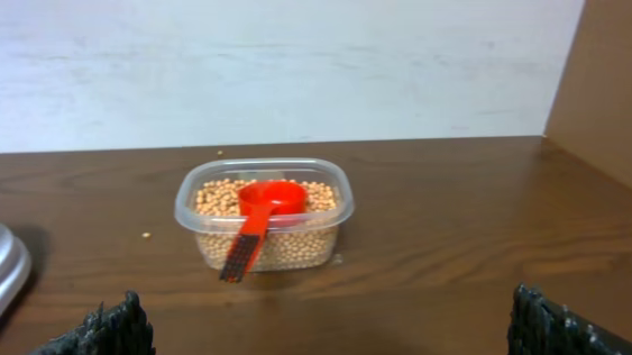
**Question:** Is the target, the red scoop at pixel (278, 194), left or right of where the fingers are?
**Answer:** left

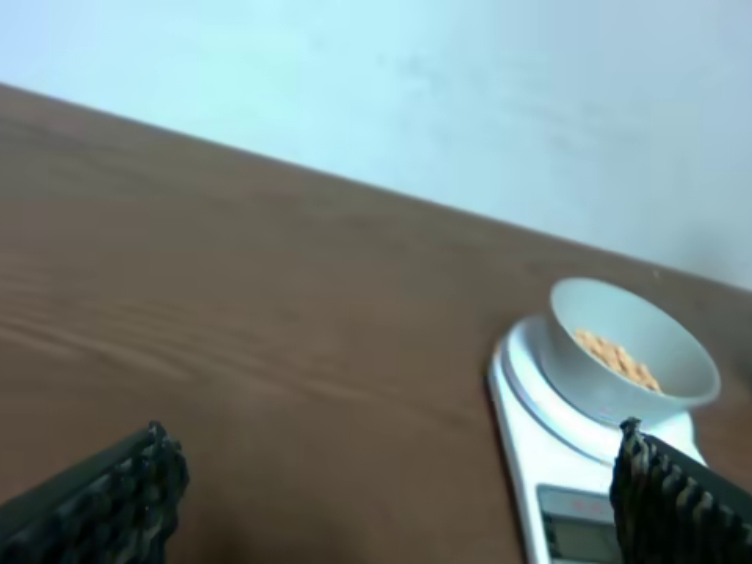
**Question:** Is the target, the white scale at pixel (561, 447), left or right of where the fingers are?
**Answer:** right

